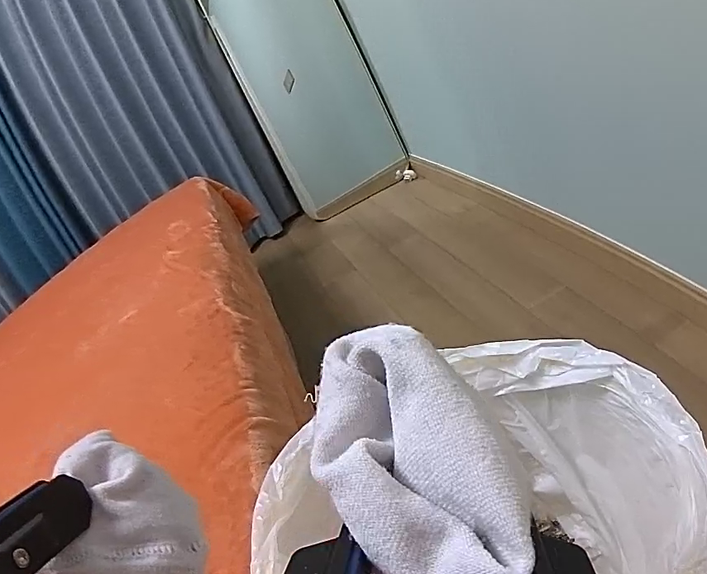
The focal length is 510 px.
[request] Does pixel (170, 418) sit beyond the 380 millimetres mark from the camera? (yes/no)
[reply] yes
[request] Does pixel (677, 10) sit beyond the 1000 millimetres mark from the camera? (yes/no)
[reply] no
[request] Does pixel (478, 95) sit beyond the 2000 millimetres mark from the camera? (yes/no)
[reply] no
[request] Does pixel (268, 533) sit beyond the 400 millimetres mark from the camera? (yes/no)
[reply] no
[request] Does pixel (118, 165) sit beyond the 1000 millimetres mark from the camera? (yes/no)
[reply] yes
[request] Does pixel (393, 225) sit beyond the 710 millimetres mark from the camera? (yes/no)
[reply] yes
